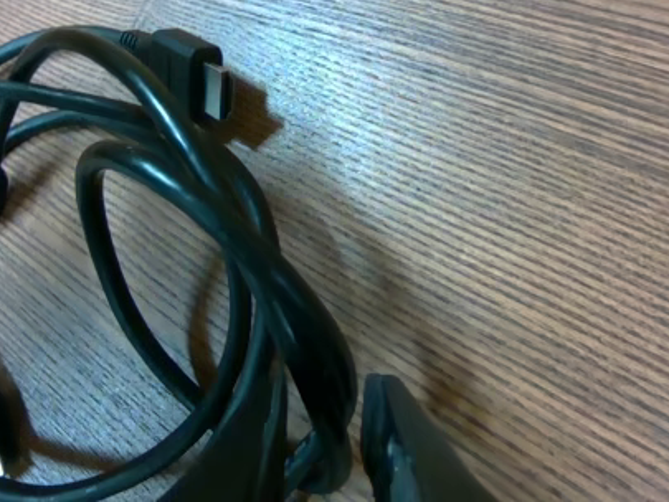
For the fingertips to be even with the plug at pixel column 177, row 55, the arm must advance 7.5 cm.
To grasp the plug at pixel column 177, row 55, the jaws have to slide left.
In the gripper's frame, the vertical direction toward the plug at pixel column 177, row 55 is up.
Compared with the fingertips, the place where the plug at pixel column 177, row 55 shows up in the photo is higher.
